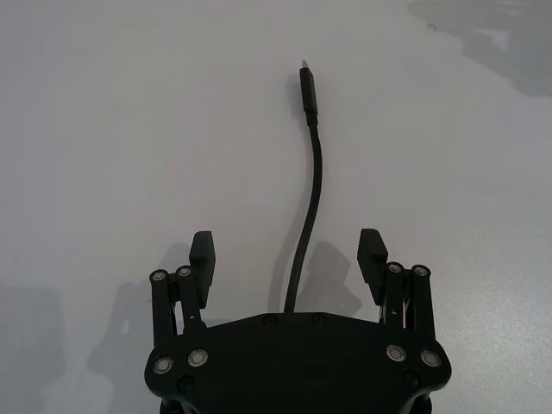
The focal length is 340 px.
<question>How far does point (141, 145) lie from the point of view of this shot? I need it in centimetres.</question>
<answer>Estimated at 20.9 centimetres.</answer>
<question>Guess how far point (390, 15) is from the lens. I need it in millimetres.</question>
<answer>Maybe 253 millimetres.</answer>
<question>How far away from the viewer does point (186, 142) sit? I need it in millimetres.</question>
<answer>211 millimetres.</answer>
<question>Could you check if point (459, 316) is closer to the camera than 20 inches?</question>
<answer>yes</answer>
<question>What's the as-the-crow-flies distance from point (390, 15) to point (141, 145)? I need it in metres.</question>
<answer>It's about 0.204 metres.</answer>
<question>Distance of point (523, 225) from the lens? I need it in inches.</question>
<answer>7.8 inches or so.</answer>
